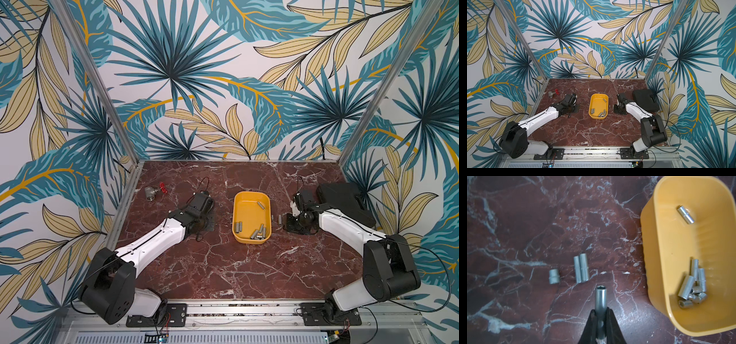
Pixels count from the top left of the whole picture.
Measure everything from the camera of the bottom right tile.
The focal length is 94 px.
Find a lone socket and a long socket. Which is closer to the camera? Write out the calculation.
Lone socket: at (685, 215), depth ≈ 21.9 cm
Long socket: at (601, 298), depth ≈ 8.6 cm
Depths: 8.6 < 21.9
Closer to the camera: long socket
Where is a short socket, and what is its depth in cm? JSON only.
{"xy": [554, 276], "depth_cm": 16.4}
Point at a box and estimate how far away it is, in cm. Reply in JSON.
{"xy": [656, 257], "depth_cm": 15.0}
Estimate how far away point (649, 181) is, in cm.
23.0
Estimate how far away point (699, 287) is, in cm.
20.7
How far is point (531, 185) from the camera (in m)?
0.190
